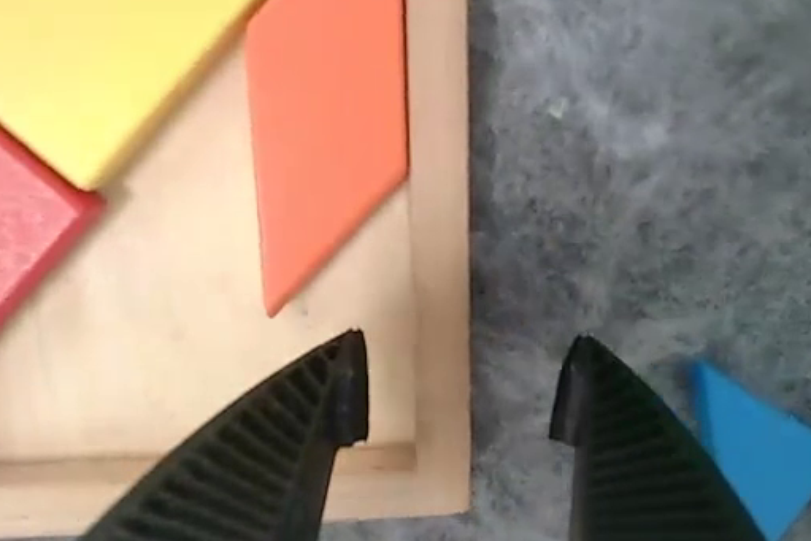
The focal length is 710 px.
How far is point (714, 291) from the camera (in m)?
0.137
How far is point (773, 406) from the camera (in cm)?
13.9
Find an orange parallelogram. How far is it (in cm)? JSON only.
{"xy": [332, 100], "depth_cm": 11.8}
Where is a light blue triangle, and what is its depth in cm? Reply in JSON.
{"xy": [759, 451], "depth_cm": 13.7}
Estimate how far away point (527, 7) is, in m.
0.124
